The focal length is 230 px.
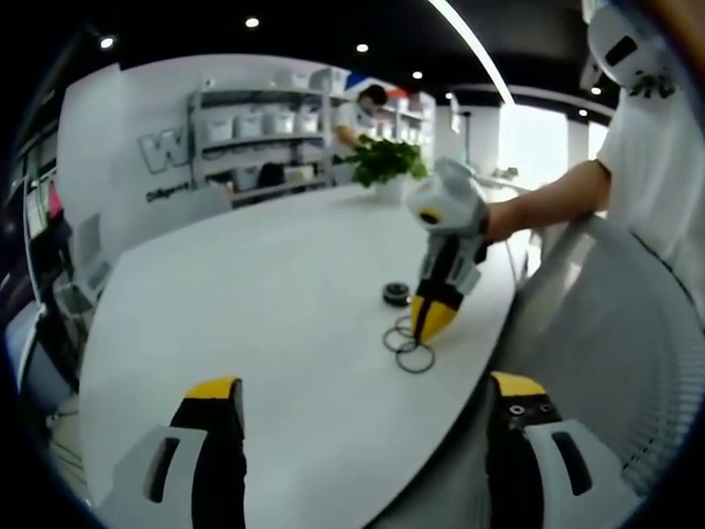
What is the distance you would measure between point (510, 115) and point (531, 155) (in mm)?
964

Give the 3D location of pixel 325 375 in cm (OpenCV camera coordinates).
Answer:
(-3.6, 11.0, 22.8)

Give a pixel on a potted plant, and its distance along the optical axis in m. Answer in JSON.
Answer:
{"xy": [386, 162], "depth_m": 0.870}

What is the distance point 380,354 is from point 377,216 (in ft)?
1.949

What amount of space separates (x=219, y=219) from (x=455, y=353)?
40.71 inches

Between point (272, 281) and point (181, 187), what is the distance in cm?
240.4

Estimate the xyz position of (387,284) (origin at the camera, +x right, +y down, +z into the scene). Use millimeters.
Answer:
(40, 21, 347)

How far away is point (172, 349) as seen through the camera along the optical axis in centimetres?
23.9

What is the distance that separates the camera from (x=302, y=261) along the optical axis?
47.6 centimetres

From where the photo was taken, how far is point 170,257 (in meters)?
0.542

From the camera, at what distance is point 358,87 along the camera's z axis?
2808 millimetres

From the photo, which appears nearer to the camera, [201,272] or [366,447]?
[366,447]

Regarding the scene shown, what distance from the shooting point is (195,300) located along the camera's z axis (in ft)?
1.142

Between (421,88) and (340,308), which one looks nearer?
(340,308)

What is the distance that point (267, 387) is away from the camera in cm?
20.9

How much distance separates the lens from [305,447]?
0.154 metres

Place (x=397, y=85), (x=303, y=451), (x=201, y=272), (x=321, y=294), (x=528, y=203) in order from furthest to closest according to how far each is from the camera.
1. (x=397, y=85)
2. (x=201, y=272)
3. (x=321, y=294)
4. (x=528, y=203)
5. (x=303, y=451)

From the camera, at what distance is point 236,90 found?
4.785 feet
